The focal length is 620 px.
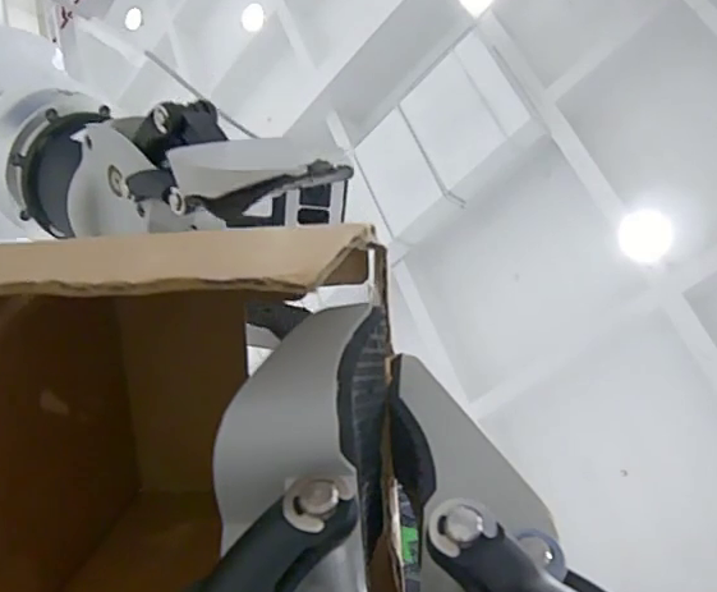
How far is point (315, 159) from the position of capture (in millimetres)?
230

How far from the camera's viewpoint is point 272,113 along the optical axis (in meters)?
7.56

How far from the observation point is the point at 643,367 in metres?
4.72

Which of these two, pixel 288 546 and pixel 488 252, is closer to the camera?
pixel 288 546

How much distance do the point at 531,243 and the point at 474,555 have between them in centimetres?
569.2

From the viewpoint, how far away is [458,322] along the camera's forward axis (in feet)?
19.36

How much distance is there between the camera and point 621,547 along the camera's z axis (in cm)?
467.0

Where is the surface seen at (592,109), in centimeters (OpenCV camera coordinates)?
(197.9, -157.5, 524.9)

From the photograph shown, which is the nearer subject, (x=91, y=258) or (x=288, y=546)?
(x=288, y=546)

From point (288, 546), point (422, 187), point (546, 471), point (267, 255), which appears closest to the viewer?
point (288, 546)

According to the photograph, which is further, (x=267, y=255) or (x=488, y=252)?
(x=488, y=252)

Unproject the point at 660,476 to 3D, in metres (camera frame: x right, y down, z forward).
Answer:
(2.385, 1.410, 4.567)

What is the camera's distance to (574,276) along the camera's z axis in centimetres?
523.1

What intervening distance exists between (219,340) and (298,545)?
160 mm

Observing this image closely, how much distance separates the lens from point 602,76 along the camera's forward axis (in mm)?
5198

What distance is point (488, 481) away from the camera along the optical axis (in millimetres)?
95

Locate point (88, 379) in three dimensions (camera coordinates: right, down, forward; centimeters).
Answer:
(-9.6, 3.0, 22.0)

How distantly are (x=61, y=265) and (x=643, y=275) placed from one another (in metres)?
5.25

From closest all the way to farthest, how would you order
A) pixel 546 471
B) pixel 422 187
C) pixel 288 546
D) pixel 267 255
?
pixel 288 546 < pixel 267 255 < pixel 546 471 < pixel 422 187

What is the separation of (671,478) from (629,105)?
3.02 metres

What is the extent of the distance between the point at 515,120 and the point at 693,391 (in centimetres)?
297.9

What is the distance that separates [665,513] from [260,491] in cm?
531.1

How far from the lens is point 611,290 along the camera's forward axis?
5.00 meters
